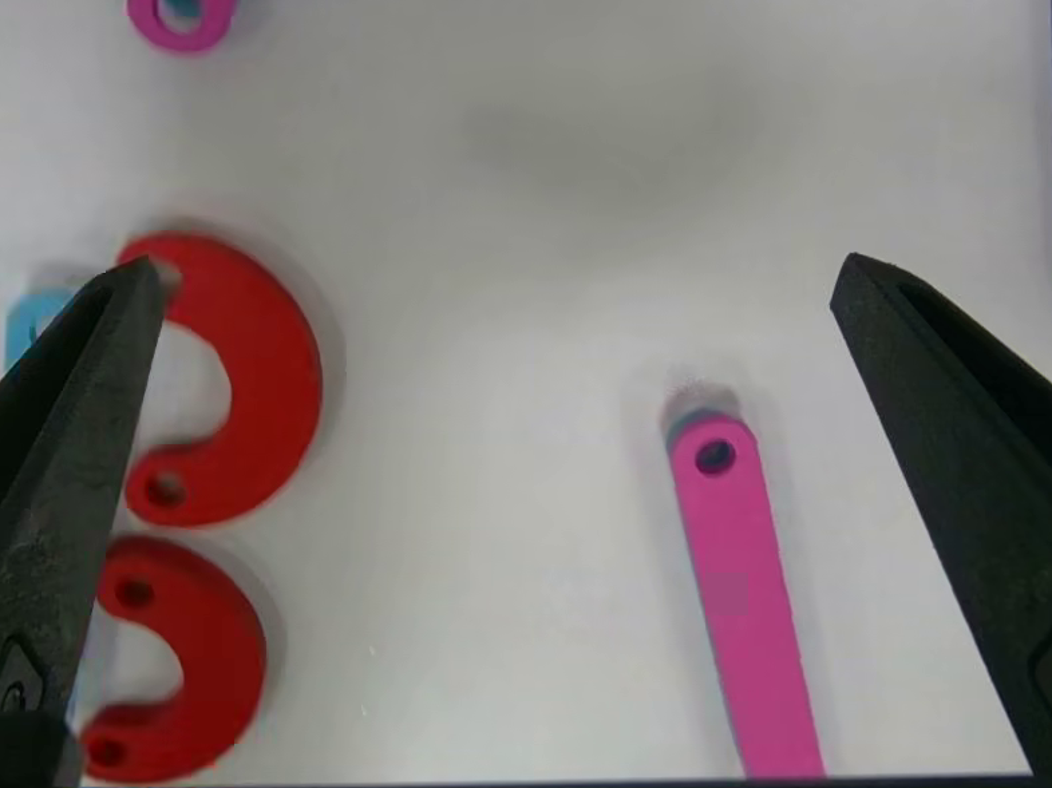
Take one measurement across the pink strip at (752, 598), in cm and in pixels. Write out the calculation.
True size: about 2.1 cm
Edges: (704, 609), (786, 591)
Size in pixels = sqrt((786 - 704)^2 + (609 - 591)^2) = 84 px
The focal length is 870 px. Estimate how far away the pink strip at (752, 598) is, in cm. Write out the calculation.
Depth = focal length * true size / size in pixels = 870 * 2.1 / 84 = 21.8 cm
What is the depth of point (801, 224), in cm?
19.5
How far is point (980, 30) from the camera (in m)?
0.184
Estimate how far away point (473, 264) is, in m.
0.196
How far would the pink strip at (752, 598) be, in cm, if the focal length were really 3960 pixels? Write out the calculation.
Depth = focal length * true size / size in pixels = 3960 * 2.1 / 84 = 99.0 cm
